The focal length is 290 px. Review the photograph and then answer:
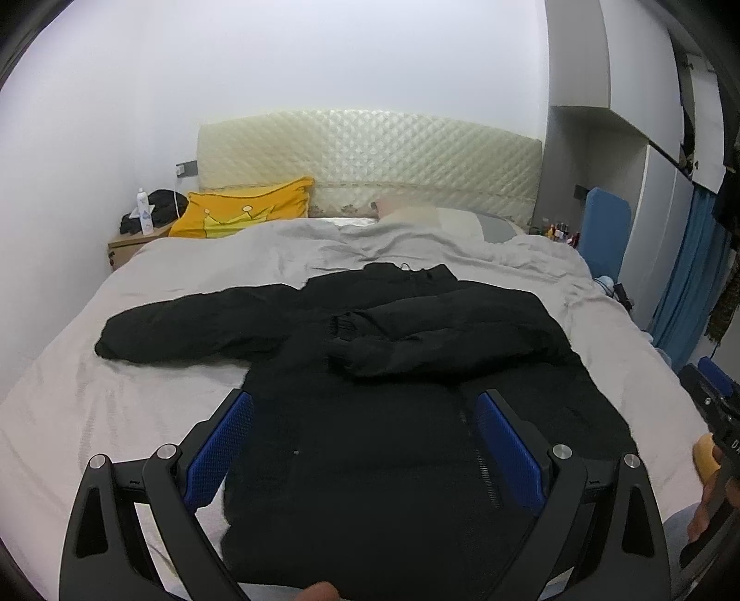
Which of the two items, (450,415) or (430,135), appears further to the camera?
(430,135)

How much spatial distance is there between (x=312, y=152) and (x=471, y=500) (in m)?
1.327

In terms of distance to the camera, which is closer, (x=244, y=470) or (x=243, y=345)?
(x=244, y=470)

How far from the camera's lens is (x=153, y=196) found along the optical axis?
1204 millimetres

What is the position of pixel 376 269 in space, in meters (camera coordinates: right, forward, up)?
(0.030, 0.655, 0.095)

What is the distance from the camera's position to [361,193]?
123.6cm

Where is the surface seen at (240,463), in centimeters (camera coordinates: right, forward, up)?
(-13.6, 26.0, -16.8)

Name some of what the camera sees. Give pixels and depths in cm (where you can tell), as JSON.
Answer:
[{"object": "yellow pillow", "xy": [241, 213], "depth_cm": 105.8}, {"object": "grey pillow", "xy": [462, 222], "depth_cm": 101.9}, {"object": "blue board", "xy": [606, 230]}, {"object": "quilted headboard", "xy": [370, 156], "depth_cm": 115.7}, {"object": "nightstand", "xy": [124, 244], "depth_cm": 97.7}, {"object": "grey bed sheet", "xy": [93, 393]}]

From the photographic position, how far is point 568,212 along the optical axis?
1272mm

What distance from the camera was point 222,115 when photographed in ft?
3.454

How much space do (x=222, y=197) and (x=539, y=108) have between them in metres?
1.684

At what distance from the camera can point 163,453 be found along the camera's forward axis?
6.4 cm

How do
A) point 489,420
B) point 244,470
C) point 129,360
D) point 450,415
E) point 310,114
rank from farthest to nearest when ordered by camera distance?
point 310,114, point 129,360, point 450,415, point 244,470, point 489,420

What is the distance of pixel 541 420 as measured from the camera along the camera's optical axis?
310mm

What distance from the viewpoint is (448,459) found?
0.890ft

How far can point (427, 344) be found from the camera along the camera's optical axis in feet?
1.227

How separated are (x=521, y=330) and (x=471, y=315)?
0.296ft

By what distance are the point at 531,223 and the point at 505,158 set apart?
0.397 metres
